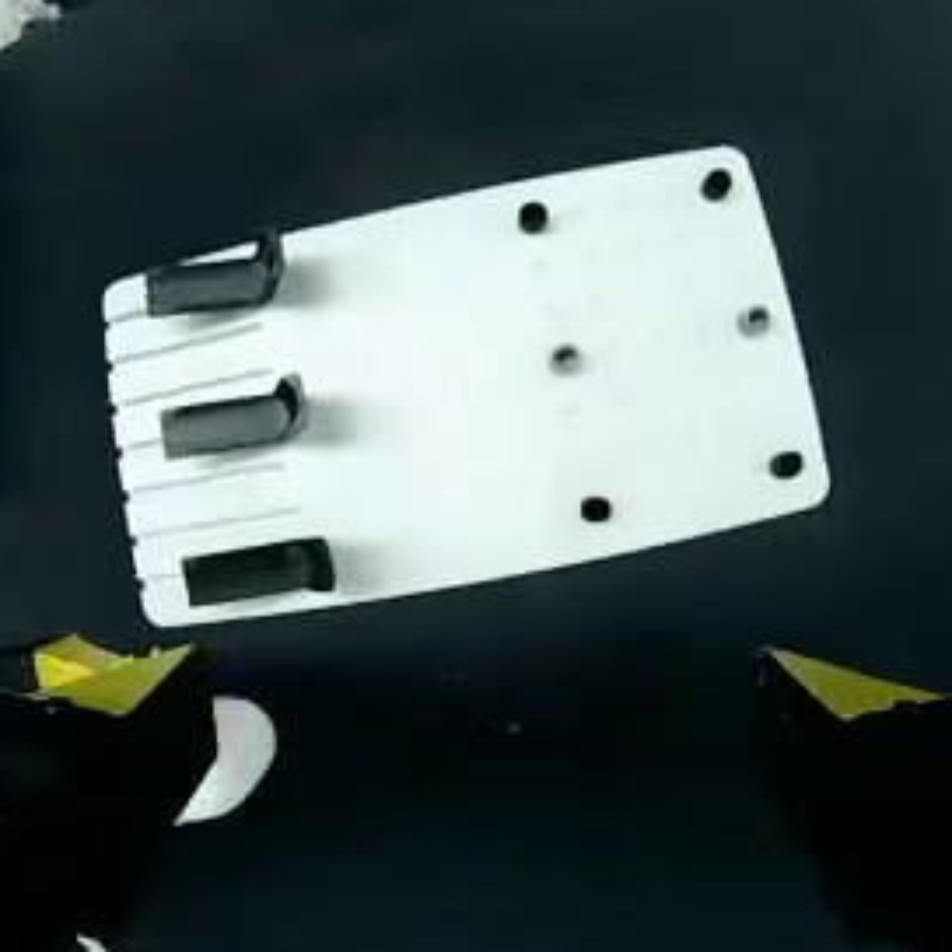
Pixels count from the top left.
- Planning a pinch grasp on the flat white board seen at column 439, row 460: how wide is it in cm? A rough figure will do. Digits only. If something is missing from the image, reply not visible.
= 16
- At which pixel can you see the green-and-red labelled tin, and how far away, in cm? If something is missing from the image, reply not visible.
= not visible
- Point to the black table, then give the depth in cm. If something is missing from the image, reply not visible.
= column 750, row 36, 32 centimetres
